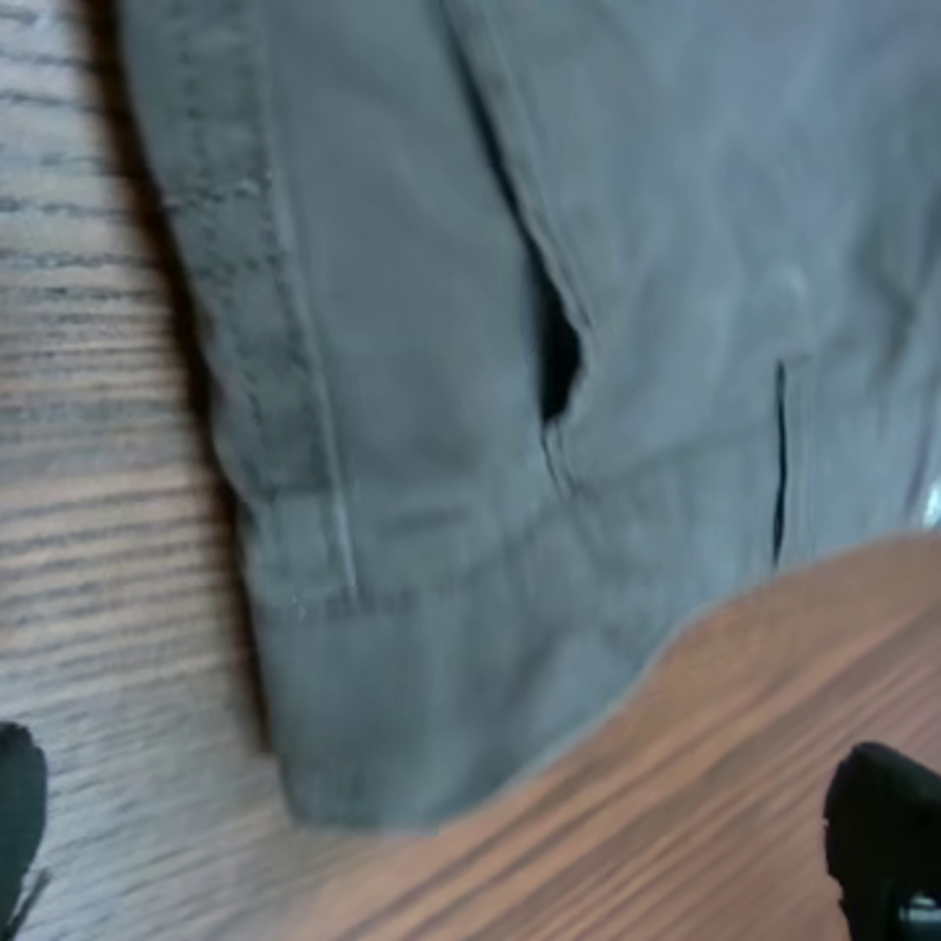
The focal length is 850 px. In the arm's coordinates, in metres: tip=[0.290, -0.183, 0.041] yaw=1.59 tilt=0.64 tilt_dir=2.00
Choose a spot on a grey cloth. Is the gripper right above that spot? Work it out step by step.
Grey cloth: pixel (876, 223)
Spot straight below the gripper: (259, 628)
Gap right in the image ≈ 0.168 m
Gap up in the image ≈ 0.070 m
Image right, in the arm's axes = (cos(yaw), sin(yaw)) = (cos(1.59), sin(1.59)) = (-0.019, 1.000)
Image up, in the arm's axes = (-sin(yaw), cos(yaw)) = (-1.000, -0.019)
Move = gap right · image right + gap up · image up = 0.168 · (-0.019, 1.000) + 0.070 · (-1.000, -0.019) = (-0.073, 0.167) m
New position = tip + move = (0.290, -0.183) + (-0.073, 0.167) = (0.217, -0.016) m
Length of the move = √((-0.073)² + 0.167²) = 0.182 m
Lined up (within 0.02 m)? 0.182 ≥ 0.02, so no
